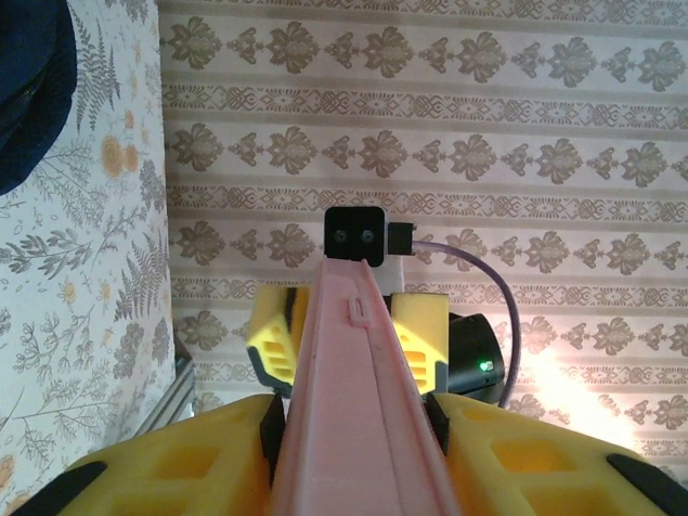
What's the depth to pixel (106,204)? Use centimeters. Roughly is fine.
40cm

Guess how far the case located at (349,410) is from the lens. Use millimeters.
78mm

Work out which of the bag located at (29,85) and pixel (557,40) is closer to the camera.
the bag located at (29,85)

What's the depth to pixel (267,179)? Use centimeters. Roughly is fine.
63cm

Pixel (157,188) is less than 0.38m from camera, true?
no

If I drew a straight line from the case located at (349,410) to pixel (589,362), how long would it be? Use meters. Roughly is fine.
0.77m

